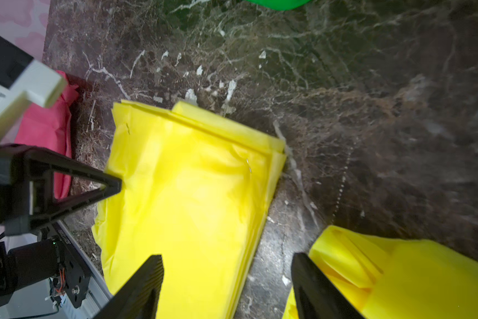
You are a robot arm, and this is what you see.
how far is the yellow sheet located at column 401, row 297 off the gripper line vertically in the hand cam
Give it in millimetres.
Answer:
down: 17 millimeters
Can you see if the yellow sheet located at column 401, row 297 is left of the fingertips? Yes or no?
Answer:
no
